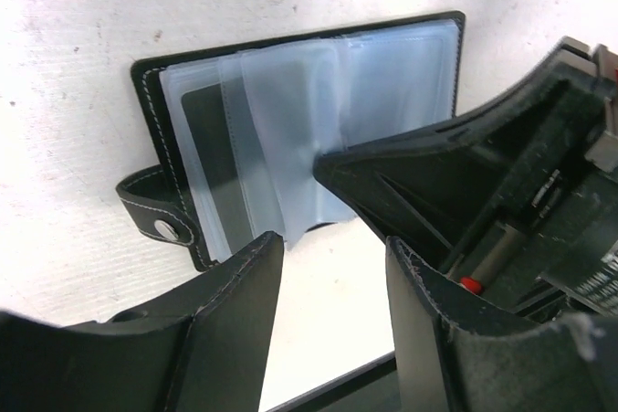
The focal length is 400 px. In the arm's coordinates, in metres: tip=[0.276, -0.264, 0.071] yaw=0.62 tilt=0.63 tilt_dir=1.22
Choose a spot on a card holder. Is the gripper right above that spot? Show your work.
Card holder: at (255, 106)
Going straight down, the gripper lands at: (278, 183)
Gap right in the picture ≈ -0.007 m
Gap up in the picture ≈ 0.038 m
Picture right, in the arm's axes = (cos(yaw), sin(yaw)) = (cos(0.62), sin(0.62)) = (0.814, 0.581)
Picture up, in the arm's axes = (-sin(yaw), cos(yaw)) = (-0.581, 0.814)
Move = gap right * picture right + gap up * picture up = -0.007 * (0.814, 0.581) + 0.038 * (-0.581, 0.814) = (-0.028, 0.027) m
Goal = tip + move = (0.276, -0.264) + (-0.028, 0.027) = (0.248, -0.237) m
Length of the move = sqrt((-0.028)^2 + 0.027^2) = 0.039 m
Lined up (within 0.02 m)? 0.039 >= 0.02, so no
